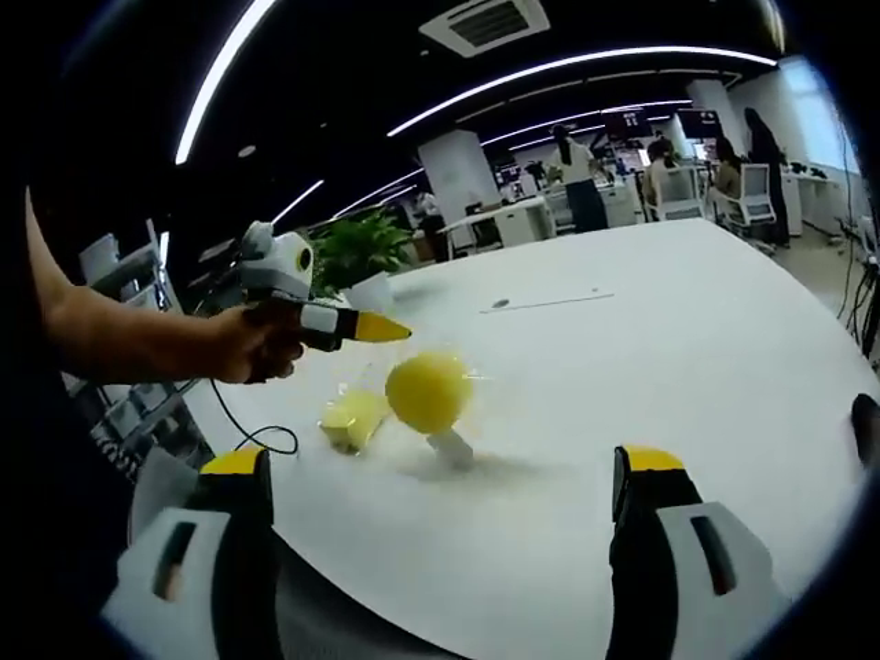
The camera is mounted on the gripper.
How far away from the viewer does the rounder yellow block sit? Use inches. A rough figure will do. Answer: 10 inches
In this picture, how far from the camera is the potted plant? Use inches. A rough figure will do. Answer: 32 inches
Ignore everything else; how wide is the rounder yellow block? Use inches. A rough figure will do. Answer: 3 inches
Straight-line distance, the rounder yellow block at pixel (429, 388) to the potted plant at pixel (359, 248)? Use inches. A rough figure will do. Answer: 27 inches
